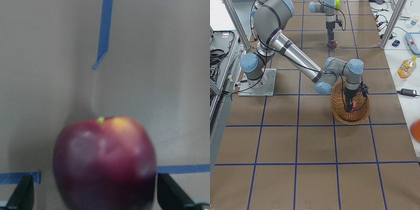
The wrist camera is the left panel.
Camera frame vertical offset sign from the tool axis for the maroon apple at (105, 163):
Up.
